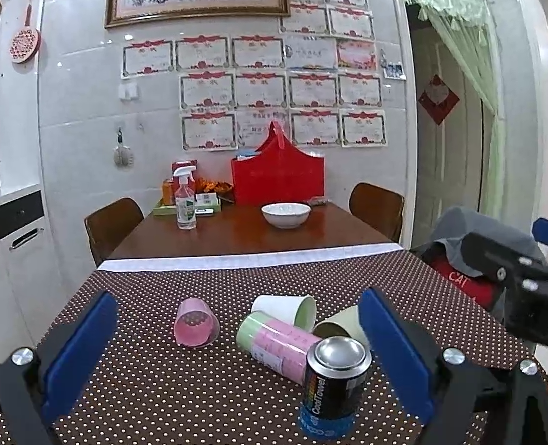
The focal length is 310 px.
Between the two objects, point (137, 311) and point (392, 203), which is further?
point (392, 203)

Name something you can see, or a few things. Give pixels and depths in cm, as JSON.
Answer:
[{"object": "brown polka-dot tablecloth", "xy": [183, 421], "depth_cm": 30.3}]

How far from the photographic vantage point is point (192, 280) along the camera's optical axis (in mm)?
681

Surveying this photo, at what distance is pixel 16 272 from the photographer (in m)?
1.09

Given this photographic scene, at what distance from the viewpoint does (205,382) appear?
1.235 feet

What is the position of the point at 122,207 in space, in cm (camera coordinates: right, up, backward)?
(-62.3, 5.8, -116.8)

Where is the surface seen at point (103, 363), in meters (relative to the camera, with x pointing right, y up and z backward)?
(-0.251, -0.222, -0.383)

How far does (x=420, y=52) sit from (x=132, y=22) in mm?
2320

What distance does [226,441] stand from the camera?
282 millimetres

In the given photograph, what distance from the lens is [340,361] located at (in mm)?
269

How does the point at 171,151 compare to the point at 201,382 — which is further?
the point at 171,151

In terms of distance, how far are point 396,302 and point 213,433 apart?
0.42 metres

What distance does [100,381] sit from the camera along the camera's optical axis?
34.5 cm

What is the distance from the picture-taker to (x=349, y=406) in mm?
268

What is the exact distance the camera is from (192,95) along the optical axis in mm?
1413

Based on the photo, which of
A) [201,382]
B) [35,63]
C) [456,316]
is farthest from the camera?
[35,63]

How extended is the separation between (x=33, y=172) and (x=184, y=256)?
1265mm

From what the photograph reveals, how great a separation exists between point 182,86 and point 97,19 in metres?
0.66
